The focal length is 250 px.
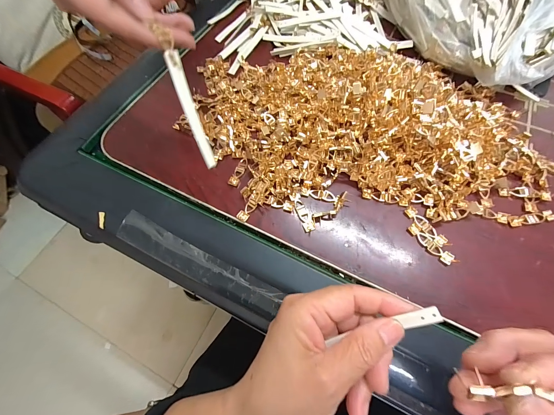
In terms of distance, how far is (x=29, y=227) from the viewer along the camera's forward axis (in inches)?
41.71

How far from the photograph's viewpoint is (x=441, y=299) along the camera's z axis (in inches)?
9.57

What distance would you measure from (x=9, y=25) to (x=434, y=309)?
1123 mm

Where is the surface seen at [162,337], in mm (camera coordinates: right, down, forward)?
(-418, 473, 913)

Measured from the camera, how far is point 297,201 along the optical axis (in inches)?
11.32

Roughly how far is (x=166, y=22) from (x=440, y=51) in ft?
1.16

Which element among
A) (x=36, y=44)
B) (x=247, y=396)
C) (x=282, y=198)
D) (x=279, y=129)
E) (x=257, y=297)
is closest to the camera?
(x=247, y=396)

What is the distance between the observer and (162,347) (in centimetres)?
91.4

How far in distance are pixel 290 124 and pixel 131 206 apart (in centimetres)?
21.5

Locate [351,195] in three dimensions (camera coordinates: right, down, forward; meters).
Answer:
(0.087, -0.014, 0.293)

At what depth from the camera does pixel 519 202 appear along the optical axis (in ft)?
0.93

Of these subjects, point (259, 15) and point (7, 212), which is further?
point (7, 212)

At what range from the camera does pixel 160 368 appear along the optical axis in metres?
0.90

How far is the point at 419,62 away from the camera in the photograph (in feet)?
1.26

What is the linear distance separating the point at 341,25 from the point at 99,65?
0.74 meters

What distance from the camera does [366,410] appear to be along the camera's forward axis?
159 millimetres

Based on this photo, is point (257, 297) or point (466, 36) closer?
point (257, 297)

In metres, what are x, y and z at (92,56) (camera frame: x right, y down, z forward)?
(-0.549, -0.452, 0.749)

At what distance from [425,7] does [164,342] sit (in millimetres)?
1141

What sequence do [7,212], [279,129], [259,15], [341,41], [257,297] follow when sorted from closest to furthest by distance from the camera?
[257,297] → [279,129] → [341,41] → [259,15] → [7,212]

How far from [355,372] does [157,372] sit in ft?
3.33

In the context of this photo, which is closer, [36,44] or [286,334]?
[286,334]

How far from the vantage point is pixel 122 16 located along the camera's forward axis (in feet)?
0.63
